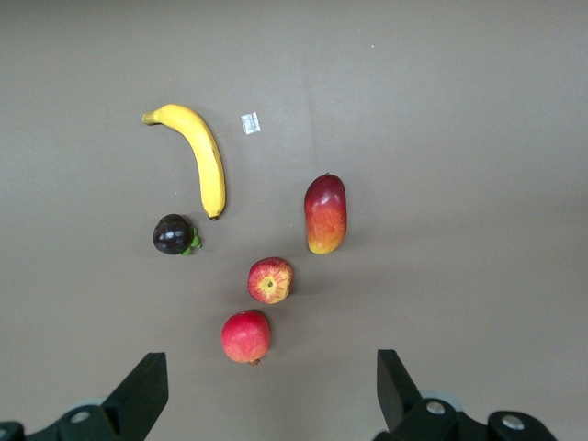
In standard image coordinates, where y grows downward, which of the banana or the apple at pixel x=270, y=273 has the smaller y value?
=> the banana
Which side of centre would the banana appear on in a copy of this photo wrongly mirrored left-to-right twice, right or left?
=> left
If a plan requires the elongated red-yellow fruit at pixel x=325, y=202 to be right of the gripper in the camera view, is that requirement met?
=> yes
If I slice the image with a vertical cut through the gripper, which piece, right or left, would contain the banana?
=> left
